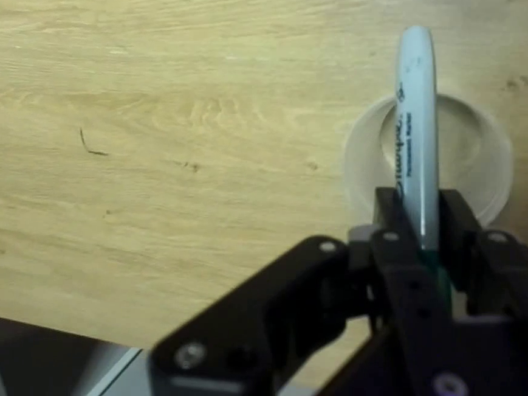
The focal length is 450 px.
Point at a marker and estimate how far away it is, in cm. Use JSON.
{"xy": [418, 122], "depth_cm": 16.0}
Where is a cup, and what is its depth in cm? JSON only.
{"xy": [486, 171], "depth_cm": 33.6}
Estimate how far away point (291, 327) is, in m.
0.10
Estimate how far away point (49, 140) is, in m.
0.48
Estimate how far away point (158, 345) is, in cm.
8.5
